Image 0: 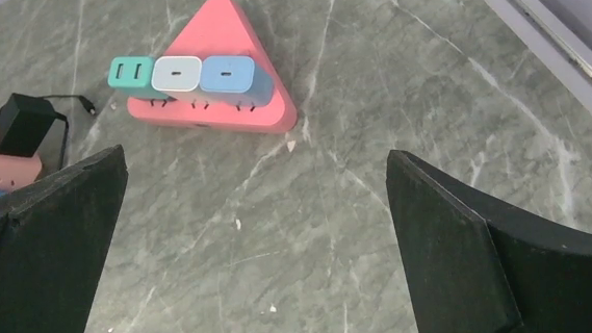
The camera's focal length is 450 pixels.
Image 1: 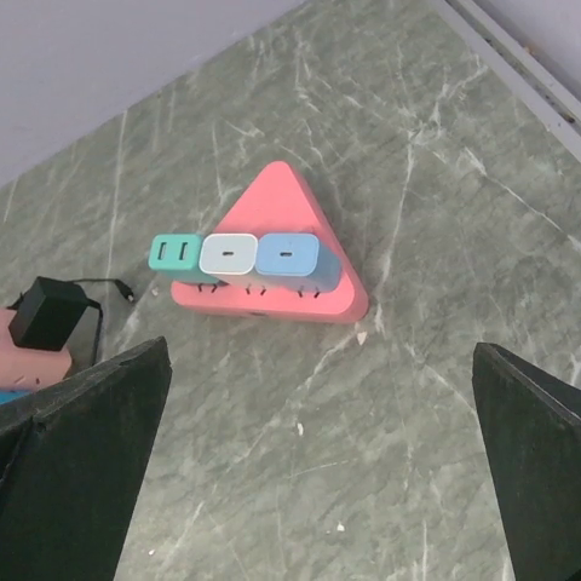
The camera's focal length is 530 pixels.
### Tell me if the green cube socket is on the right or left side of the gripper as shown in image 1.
Left

